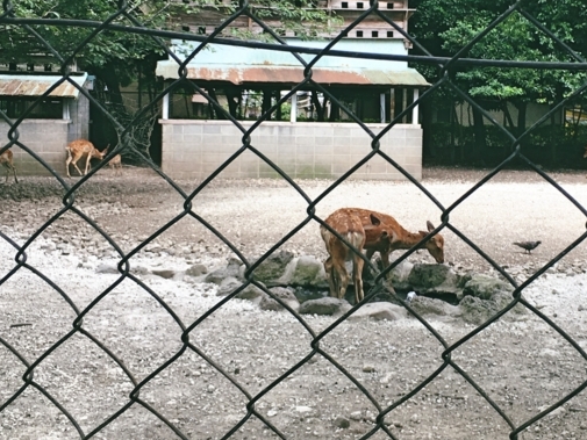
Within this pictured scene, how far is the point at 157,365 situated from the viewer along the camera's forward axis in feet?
13.0

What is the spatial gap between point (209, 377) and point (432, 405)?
3.20 ft

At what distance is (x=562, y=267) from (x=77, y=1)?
5.17 meters

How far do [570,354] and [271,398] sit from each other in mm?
1551

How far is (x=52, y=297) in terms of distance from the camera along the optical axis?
5540 mm

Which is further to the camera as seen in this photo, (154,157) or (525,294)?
(154,157)

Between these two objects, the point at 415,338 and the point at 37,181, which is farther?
the point at 37,181

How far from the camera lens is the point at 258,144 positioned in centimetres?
1420

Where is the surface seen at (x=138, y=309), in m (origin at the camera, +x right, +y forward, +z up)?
(-0.84, 5.12, -0.49)

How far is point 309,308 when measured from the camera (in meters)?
5.04

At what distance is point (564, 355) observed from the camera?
420 cm

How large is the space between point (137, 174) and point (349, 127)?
12.2 feet

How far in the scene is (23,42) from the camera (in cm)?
939

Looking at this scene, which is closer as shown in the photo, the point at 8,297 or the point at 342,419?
the point at 342,419

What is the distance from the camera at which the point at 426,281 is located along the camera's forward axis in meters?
5.49

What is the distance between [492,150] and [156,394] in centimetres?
1581

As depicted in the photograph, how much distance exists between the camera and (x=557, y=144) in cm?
1847

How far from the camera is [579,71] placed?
3.16 ft

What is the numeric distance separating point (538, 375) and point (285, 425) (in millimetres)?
1280

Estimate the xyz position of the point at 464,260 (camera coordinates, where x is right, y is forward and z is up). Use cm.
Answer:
(135, 703, -32)

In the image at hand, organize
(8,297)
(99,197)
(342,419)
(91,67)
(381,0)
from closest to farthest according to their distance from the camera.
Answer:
(342,419) < (8,297) < (99,197) < (381,0) < (91,67)

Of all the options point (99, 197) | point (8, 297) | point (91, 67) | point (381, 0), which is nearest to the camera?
point (8, 297)

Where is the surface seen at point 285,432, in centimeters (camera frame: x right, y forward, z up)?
(-2, 318, -73)
